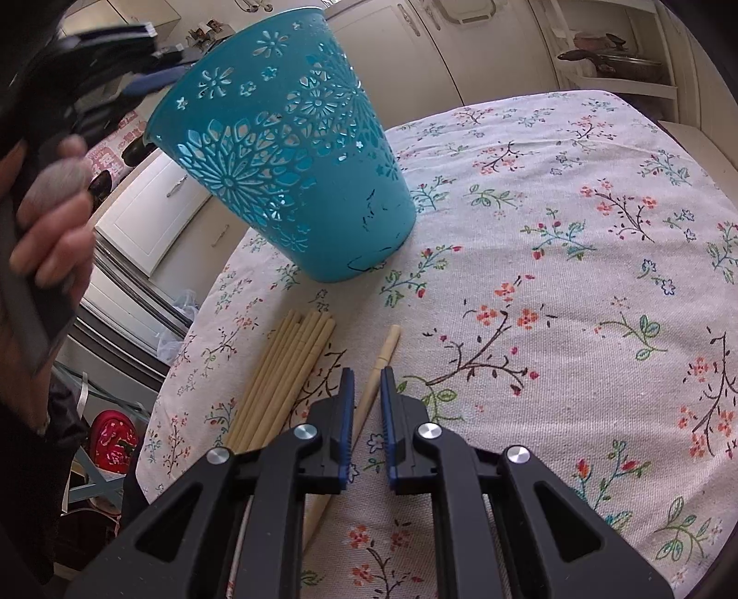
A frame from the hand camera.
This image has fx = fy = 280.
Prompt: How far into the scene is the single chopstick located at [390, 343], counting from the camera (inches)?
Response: 5.4

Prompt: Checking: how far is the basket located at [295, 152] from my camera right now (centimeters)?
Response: 11.7

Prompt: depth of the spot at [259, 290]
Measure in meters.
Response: 0.242

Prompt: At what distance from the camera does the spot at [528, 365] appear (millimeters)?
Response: 100

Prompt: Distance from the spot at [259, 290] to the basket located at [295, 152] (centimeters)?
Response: 15.1

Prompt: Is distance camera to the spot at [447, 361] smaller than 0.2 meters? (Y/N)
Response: Y

